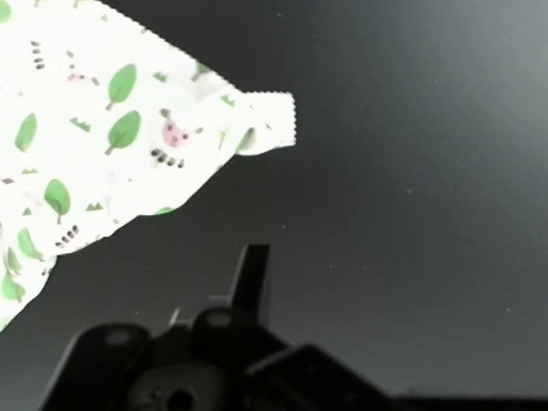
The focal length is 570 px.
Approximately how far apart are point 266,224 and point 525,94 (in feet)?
0.491

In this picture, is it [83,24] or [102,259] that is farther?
[102,259]

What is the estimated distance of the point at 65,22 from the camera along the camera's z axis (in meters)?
0.267

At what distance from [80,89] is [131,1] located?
0.047 m

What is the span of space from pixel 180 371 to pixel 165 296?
218mm

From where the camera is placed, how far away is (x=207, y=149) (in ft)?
0.879

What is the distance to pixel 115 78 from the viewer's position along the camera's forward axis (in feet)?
0.882

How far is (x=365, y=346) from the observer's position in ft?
1.102

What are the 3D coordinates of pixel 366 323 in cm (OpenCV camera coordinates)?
(5.5, 6.9, 32.9)

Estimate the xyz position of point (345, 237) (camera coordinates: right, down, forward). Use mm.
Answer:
(39, 18, 309)

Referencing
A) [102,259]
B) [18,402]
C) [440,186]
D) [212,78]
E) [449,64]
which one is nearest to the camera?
[212,78]

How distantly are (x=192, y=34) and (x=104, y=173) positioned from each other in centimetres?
7.8

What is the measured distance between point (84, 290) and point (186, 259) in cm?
6.0

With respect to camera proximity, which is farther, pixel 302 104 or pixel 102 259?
pixel 102 259

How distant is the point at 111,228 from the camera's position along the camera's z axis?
0.293 m

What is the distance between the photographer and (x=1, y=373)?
34.9 centimetres

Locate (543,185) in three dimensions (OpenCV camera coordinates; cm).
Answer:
(14.5, -1.1, 29.4)

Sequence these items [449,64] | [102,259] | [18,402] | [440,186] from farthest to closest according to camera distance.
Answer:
[18,402], [102,259], [440,186], [449,64]

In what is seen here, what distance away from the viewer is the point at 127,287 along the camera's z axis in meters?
0.325

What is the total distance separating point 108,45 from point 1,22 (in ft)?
0.160

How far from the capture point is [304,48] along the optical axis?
0.894 feet

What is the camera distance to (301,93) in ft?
0.922

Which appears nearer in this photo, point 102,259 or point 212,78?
point 212,78
